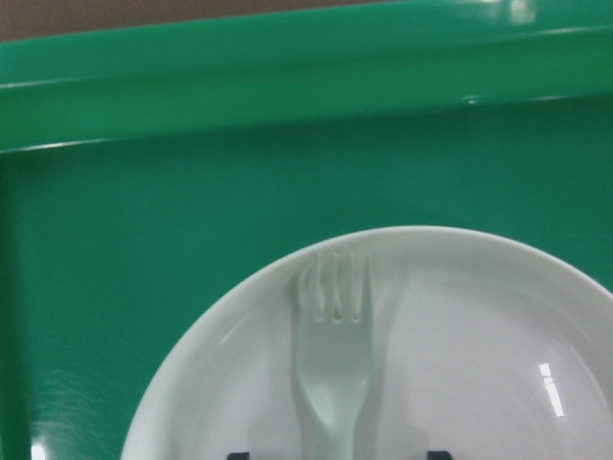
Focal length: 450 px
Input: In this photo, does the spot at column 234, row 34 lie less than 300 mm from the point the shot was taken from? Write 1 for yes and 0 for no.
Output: 1
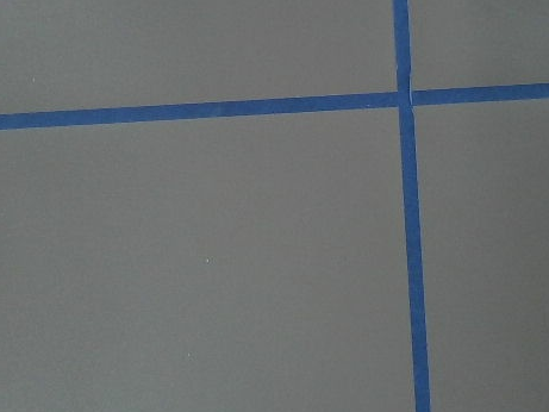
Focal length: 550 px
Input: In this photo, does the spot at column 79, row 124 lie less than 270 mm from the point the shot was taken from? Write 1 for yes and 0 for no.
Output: 0
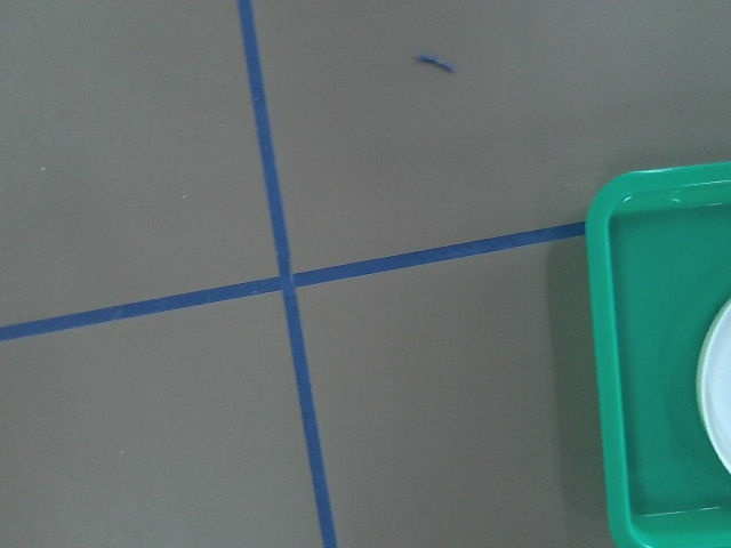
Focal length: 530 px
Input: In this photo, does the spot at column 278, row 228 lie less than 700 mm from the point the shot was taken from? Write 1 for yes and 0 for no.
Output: 1
